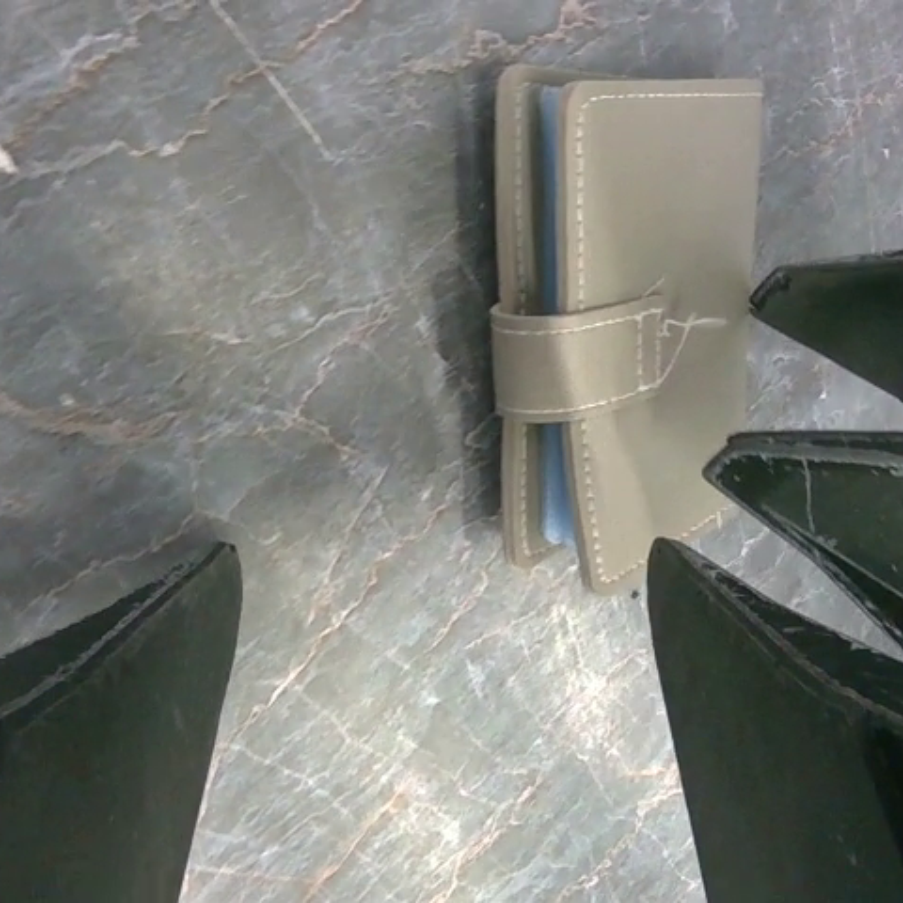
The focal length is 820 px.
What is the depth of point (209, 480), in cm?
14.8
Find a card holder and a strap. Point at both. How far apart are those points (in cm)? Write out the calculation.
Card holder: at (623, 155), depth ~ 15.5 cm
Strap: at (586, 362), depth ~ 16.1 cm
Gap across the image ~ 4.0 cm
Depth gap = 16.1 - 15.5 = 0.6 cm
Distance = sqrt(gap across the image**2 + depth gap**2) = sqrt(4.0**2 + 0.6**2) = 4.0 cm
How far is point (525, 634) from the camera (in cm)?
20.6
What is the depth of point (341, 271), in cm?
15.3
